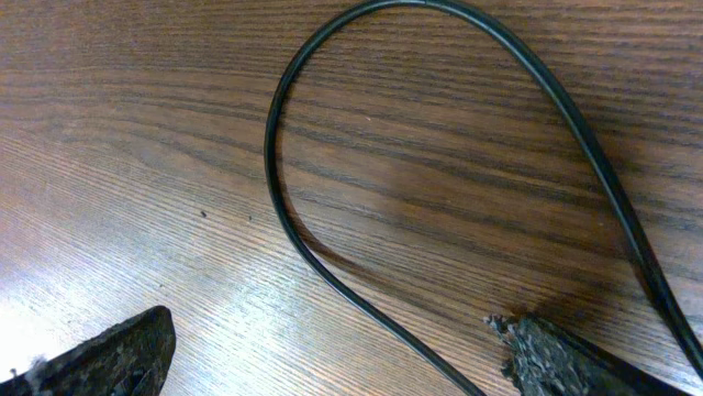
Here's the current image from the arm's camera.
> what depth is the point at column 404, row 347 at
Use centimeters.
11.7 centimeters.
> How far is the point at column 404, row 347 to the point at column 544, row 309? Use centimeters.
4.5 centimeters.
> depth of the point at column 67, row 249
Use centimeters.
21.9 centimeters.
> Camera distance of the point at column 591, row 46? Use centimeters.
8.1 centimeters.
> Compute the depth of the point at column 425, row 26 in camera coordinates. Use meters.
0.098 meters.
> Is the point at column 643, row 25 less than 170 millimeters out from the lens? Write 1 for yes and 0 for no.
1
